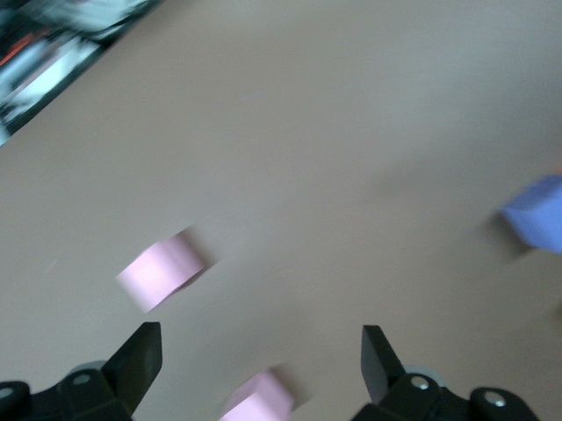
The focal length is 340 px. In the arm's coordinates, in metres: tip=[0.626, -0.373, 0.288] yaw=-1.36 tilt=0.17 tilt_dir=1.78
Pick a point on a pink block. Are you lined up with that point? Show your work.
Pink block: pixel (259, 399)
Spot straight below the gripper: (313, 241)
Error right in the picture ≈ -0.068 m
Error up in the picture ≈ -0.197 m
Picture right, in the arm's axes = (cos(yaw), sin(yaw)) = (cos(-1.36), sin(-1.36)) = (0.209, -0.978)
Picture up, in the arm's axes = (-sin(yaw), cos(yaw)) = (0.978, 0.209)
Move = error right · picture right + error up · picture up = -0.068 · (0.209, -0.978) + (-0.197) · (0.978, 0.209) = (-0.207, 0.025) m
New position = tip + move = (0.626, -0.373) + (-0.207, 0.025) = (0.419, -0.348) m
Distance to move = √((-0.207)² + 0.025²) = 0.209 m
Lined up (within 0.02 m)? 0.209 ≥ 0.02, so no
